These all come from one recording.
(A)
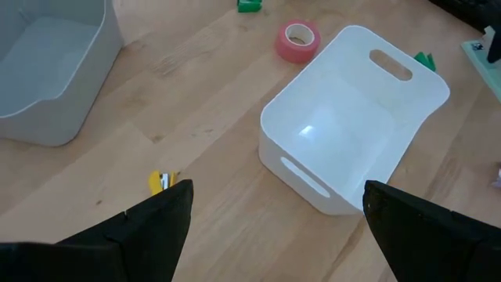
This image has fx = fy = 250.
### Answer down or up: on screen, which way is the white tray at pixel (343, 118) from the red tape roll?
down

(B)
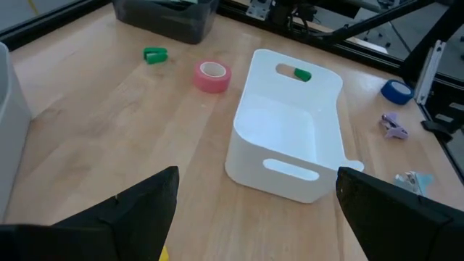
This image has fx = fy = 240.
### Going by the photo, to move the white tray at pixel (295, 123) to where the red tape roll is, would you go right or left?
left

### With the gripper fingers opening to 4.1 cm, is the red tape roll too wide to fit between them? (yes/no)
Yes

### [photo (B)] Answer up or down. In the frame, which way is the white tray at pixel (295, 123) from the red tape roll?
down

